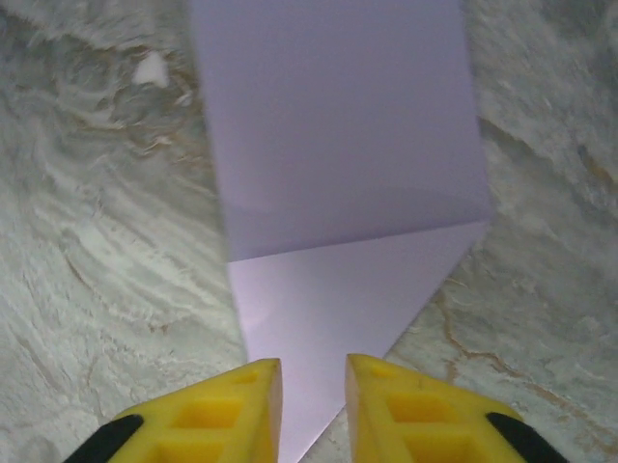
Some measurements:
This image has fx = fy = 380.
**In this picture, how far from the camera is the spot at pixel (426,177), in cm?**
Estimated at 14.2 centimeters.

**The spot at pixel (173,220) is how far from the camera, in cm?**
Looks like 18.0 centimeters.

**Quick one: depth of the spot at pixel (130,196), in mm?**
I'd say 190 millimeters.

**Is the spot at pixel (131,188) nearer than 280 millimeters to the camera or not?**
Yes

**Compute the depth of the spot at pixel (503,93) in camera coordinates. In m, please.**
It's roughly 0.134 meters from the lens.

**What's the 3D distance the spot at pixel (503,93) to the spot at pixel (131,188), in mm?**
Around 171 millimeters, point to point.

